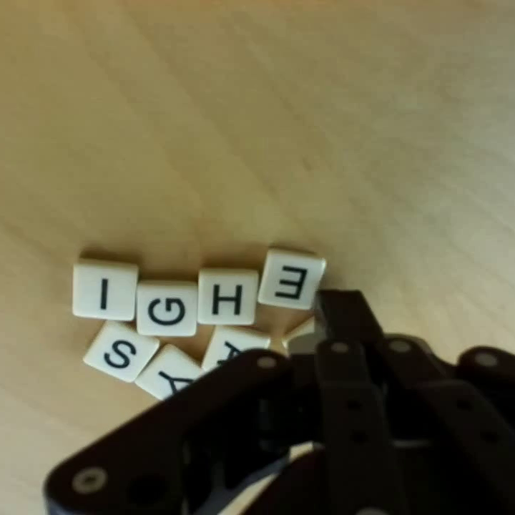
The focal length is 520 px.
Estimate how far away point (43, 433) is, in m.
0.188
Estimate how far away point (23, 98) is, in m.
0.137
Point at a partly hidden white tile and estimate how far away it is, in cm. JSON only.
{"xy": [174, 370], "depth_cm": 17.6}
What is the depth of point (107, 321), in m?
0.168
